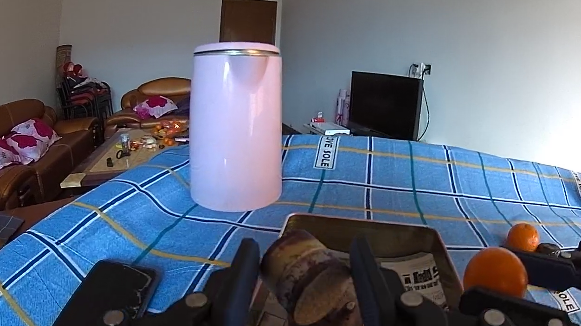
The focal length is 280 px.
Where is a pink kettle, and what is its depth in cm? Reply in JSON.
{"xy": [235, 126], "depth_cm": 33.2}
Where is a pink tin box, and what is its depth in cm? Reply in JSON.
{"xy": [444, 256], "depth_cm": 22.4}
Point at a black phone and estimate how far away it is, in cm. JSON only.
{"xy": [136, 288], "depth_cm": 19.6}
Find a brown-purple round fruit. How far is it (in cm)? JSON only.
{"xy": [312, 297], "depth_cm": 10.7}
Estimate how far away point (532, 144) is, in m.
1.074
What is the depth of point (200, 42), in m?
3.665
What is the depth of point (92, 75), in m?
3.065
